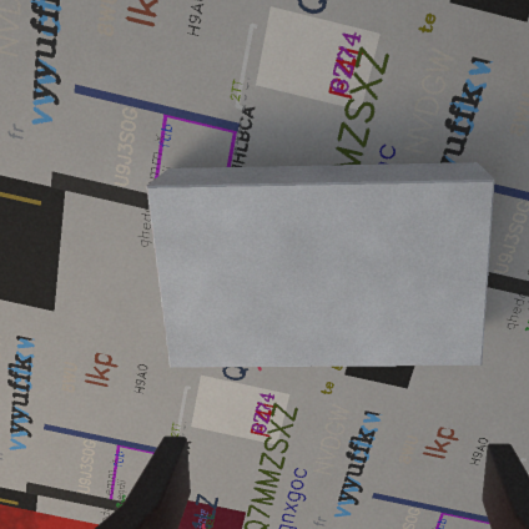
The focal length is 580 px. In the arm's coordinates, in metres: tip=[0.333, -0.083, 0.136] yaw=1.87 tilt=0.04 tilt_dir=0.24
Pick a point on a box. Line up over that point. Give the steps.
Box: at (323, 263)
Going straight down, the gripper lands at: (339, 291)
Gap right in the image ≈ -0.007 m
Gap up in the image ≈ 0.013 m
Image right, in the arm's axes = (cos(yaw), sin(yaw)) = (cos(1.87), sin(1.87)) = (-0.295, 0.956)
Image up, in the arm's axes = (-sin(yaw), cos(yaw)) = (-0.956, -0.295)
Move = gap right * image right + gap up * image up = -0.007 * (-0.295, 0.956) + 0.013 * (-0.956, -0.295) = (-0.010, -0.011) m
Target = tip + move = (0.333, -0.083) + (-0.010, -0.011) = (0.323, -0.094) m
Distance to move = sqrt((-0.010)^2 + (-0.011)^2) = 0.015 m
Lined up before the move (within 0.02 m)? 0.015 < 0.02, so yes
